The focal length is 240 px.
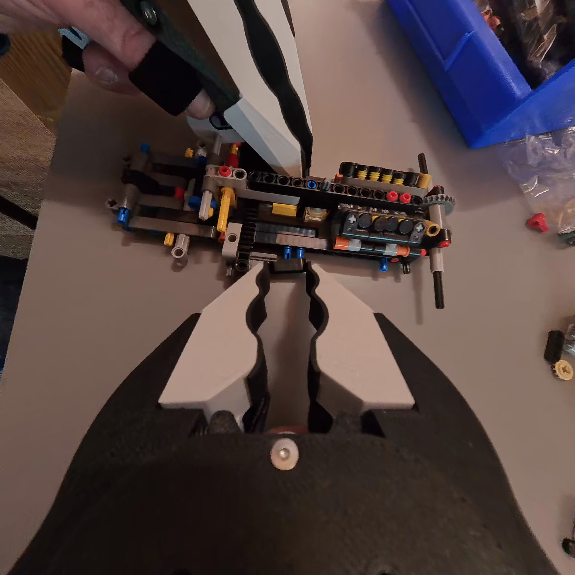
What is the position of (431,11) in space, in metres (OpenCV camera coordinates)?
(0.109, -0.209, 0.183)

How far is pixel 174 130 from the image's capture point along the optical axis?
0.174m

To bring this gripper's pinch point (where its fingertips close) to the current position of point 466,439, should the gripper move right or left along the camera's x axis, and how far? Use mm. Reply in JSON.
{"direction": "right", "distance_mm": 41}

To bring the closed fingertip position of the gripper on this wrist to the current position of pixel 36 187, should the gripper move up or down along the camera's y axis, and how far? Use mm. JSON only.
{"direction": "up", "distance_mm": 361}

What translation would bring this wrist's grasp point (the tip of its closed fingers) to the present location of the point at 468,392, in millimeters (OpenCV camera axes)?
(115, 82, 2)

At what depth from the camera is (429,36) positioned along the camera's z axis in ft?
0.617

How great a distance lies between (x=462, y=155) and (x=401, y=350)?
211 mm

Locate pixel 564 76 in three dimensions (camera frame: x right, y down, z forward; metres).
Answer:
(0.156, -0.119, 0.136)

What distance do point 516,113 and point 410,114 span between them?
73 millimetres

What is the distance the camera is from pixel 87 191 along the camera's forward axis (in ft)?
0.510

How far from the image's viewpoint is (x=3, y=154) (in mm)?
926

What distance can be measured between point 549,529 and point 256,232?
0.245 metres

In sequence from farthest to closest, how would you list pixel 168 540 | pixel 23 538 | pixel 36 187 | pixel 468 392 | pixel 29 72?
1. pixel 36 187
2. pixel 29 72
3. pixel 468 392
4. pixel 23 538
5. pixel 168 540

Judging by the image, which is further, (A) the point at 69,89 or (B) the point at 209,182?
(A) the point at 69,89

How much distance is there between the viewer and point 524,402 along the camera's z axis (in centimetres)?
15.7

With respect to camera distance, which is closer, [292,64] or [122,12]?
[122,12]

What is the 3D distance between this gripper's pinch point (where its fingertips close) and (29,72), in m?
0.596

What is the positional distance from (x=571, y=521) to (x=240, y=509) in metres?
0.226

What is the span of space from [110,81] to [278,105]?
0.093 meters

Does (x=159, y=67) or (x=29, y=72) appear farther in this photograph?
(x=29, y=72)

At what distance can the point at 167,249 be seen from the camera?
0.502ft

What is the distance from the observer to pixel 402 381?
0.225ft

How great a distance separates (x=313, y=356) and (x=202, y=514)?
44 mm

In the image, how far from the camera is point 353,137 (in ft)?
0.633

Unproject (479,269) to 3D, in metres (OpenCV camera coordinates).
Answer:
(0.141, -0.013, 0.177)

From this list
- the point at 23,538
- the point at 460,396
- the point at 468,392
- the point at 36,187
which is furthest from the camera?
the point at 36,187

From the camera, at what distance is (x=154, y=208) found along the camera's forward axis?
154 millimetres
